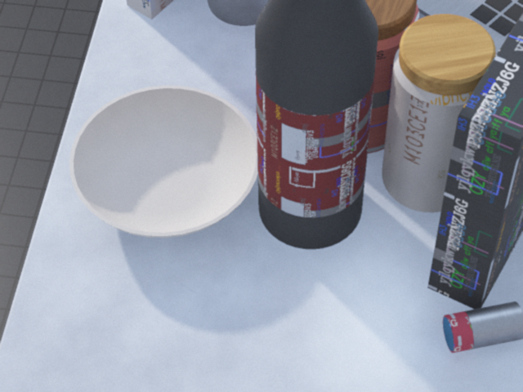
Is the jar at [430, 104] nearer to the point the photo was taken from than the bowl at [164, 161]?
yep
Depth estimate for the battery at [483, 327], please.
847mm
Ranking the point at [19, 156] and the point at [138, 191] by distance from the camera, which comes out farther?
the point at [19, 156]
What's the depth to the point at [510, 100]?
747mm
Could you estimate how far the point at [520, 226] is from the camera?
891mm
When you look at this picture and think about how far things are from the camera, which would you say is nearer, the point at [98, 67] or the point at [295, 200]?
the point at [295, 200]
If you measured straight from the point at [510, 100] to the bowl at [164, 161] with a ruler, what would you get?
305mm
